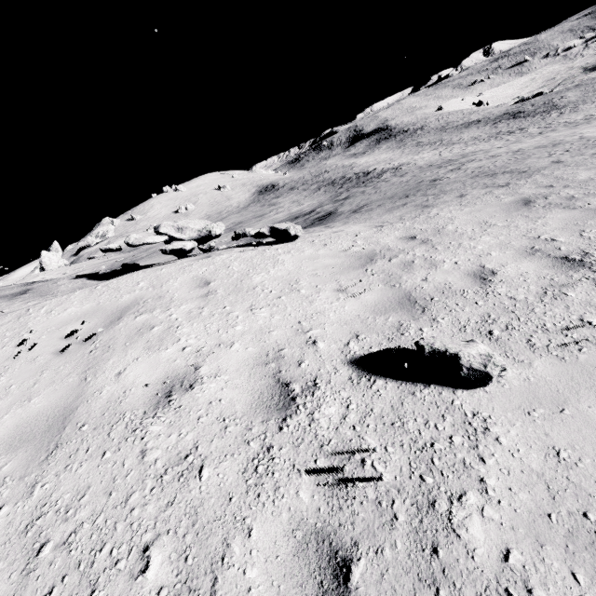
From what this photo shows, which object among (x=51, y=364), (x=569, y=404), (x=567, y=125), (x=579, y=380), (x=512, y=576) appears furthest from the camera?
(x=567, y=125)

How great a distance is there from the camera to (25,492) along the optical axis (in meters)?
2.46

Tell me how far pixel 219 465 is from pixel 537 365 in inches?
112

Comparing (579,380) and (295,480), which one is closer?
(295,480)

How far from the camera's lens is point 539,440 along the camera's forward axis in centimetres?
207

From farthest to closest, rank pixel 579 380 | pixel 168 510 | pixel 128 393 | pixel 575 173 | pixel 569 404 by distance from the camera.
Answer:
pixel 575 173 > pixel 128 393 > pixel 579 380 > pixel 569 404 > pixel 168 510

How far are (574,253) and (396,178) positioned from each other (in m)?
29.1

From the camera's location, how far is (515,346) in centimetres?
289

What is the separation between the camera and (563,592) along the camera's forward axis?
1.43 m

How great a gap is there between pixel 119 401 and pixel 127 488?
3.23ft

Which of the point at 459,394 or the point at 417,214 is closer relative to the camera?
the point at 459,394

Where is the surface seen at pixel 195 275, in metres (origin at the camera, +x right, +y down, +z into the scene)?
(-1.85, -0.41, 5.37)

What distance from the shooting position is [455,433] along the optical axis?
228 centimetres

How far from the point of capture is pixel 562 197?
6.34 m

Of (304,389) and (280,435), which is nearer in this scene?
(280,435)

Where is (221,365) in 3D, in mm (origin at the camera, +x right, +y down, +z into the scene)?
(-858, 754, 3328)

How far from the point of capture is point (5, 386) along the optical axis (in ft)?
12.1

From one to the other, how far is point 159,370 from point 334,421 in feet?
6.55

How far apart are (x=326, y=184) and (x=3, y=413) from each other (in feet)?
226

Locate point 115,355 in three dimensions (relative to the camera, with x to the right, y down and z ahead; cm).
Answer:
(-225, 70, 366)

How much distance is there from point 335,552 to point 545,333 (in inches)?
109

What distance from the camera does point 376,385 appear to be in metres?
2.91

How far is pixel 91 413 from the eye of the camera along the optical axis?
9.75 ft
